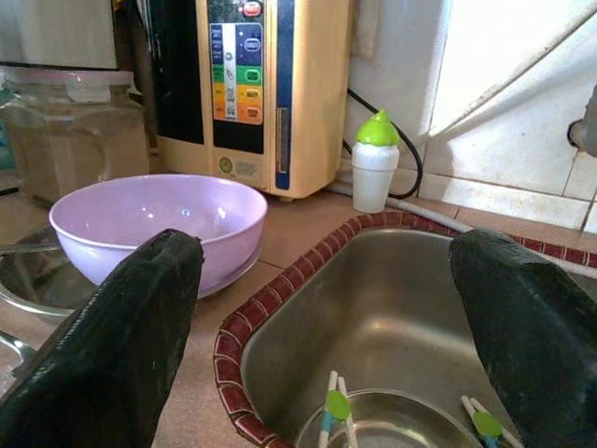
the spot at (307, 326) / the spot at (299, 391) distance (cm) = 5.7
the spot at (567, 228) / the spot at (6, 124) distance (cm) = 63.3
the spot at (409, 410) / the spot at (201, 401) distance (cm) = 23.2
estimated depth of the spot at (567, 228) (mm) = 439
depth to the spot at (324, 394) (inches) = 13.8
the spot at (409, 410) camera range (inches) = 13.6
